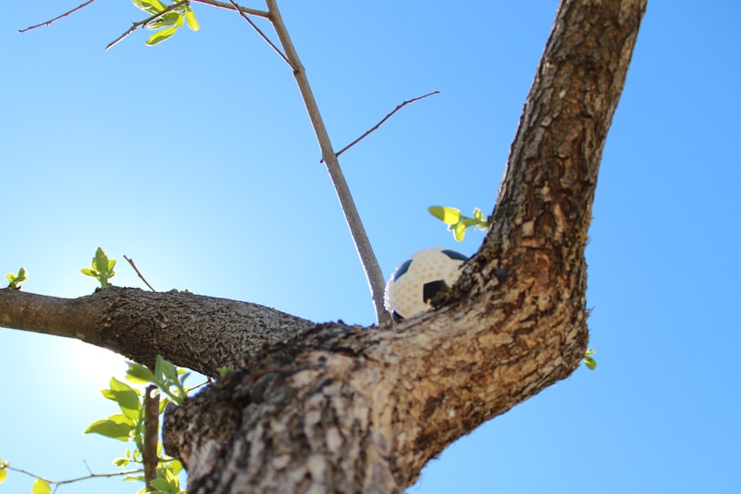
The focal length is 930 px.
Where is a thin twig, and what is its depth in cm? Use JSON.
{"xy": [75, 479], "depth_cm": 100.8}
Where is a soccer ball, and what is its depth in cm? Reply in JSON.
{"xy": [421, 281], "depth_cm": 102.3}
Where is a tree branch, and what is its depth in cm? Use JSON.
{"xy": [152, 460], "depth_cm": 91.6}
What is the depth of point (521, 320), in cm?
88.4
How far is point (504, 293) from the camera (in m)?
0.887
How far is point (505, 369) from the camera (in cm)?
88.5
